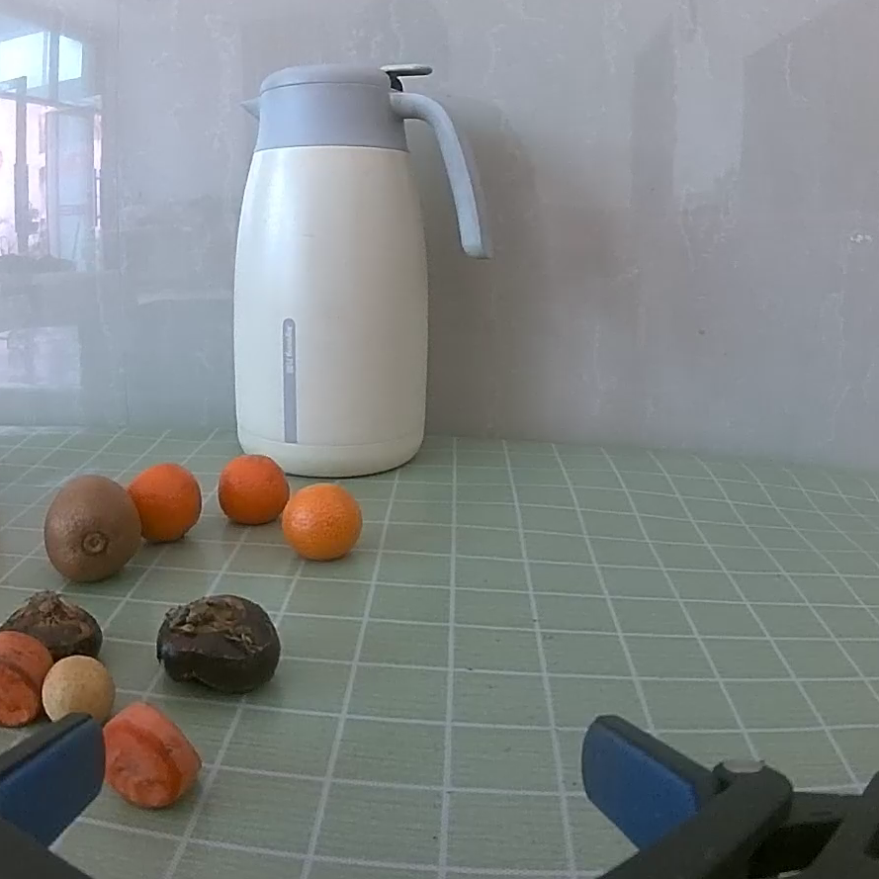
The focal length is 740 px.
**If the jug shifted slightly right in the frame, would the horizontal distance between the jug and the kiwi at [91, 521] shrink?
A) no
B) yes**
A

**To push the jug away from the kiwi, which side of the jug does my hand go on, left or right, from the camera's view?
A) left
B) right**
A

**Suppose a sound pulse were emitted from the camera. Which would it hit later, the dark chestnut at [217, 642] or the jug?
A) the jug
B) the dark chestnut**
A

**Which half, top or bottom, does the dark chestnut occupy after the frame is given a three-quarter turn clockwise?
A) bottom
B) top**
A

